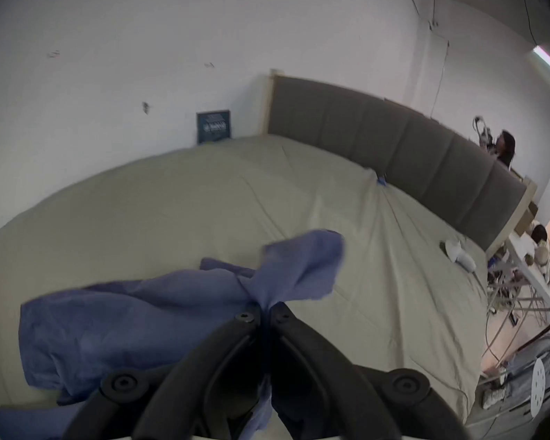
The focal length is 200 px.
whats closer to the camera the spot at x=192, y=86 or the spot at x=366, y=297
the spot at x=366, y=297

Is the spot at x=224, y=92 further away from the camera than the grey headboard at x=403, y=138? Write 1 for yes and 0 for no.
1

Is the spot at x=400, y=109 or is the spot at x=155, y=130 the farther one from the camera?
the spot at x=155, y=130

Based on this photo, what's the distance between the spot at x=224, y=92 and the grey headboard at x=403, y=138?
about 28 inches

